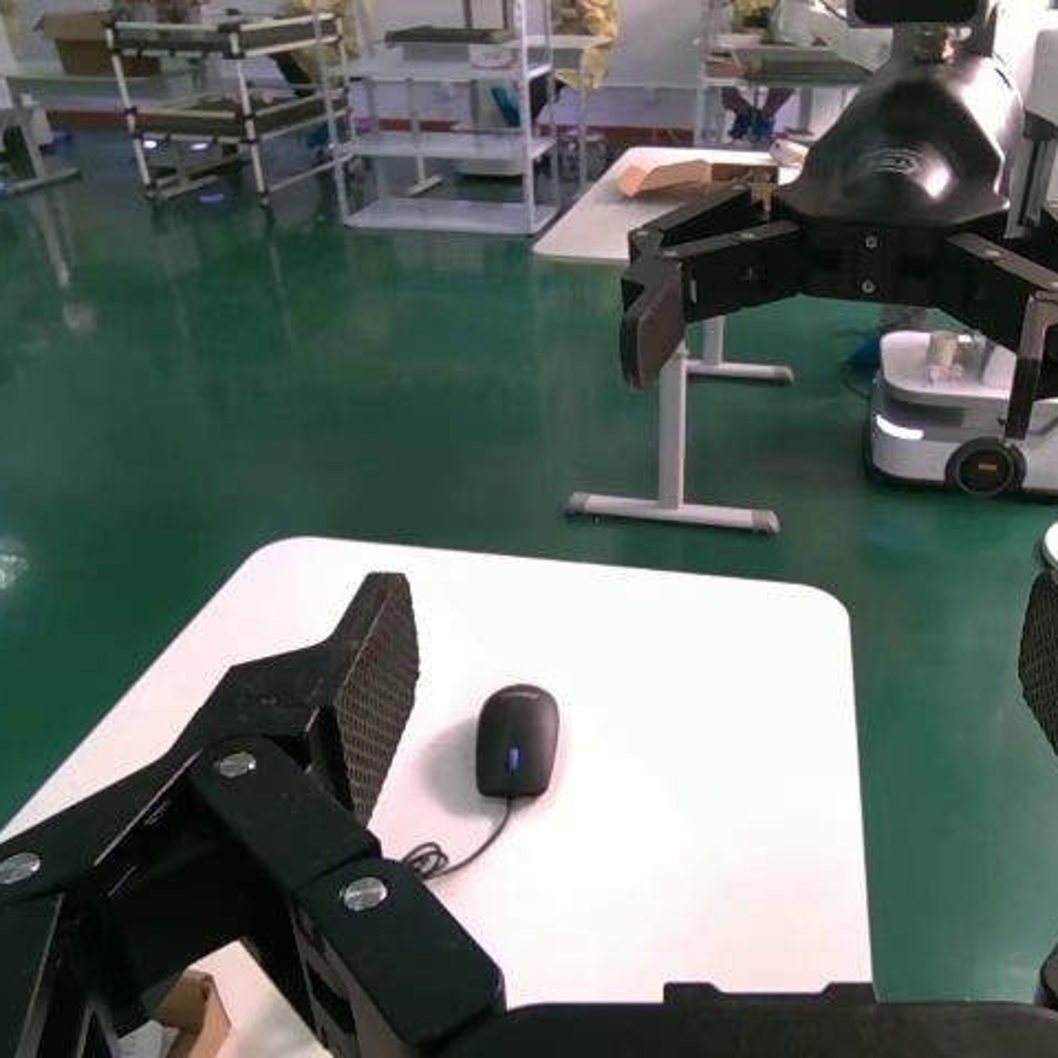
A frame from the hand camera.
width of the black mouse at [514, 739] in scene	6 centimetres.
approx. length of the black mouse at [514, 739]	8 centimetres.
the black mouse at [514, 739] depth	71 centimetres.
